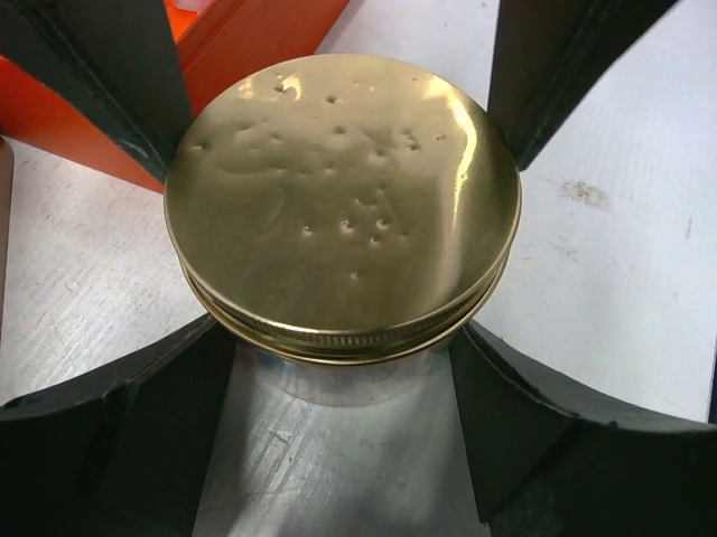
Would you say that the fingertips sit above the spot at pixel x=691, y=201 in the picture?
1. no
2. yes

1

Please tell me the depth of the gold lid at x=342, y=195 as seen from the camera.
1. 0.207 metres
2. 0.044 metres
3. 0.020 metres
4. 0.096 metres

4

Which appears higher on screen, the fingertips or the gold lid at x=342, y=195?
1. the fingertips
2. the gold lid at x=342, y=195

2

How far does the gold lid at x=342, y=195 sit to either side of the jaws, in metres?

0.002 metres right

